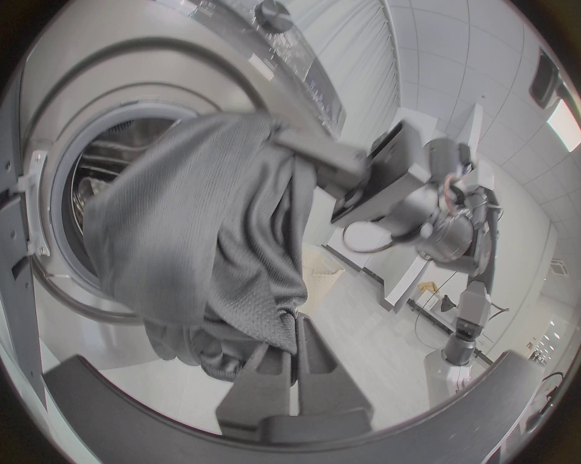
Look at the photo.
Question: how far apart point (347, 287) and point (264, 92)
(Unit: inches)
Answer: From point (347, 287) to point (264, 92) it is 68.2in.

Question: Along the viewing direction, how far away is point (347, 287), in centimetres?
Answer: The estimated depth of point (347, 287) from the camera is 156.8cm.

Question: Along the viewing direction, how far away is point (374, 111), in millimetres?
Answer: The camera sees point (374, 111) at a depth of 1475mm.

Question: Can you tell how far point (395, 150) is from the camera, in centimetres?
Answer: Measured from the camera, point (395, 150) is 7.9cm away.

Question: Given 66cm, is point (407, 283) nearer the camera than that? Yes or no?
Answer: no

